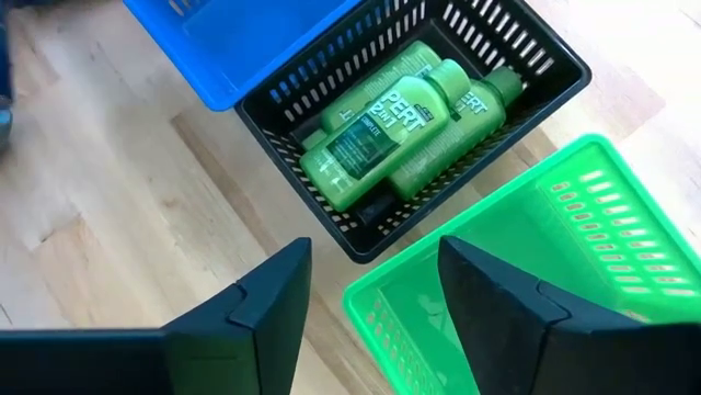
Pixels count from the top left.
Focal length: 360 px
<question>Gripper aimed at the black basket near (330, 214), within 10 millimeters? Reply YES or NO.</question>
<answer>NO</answer>
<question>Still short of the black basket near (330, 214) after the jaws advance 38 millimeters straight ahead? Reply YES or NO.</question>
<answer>YES</answer>
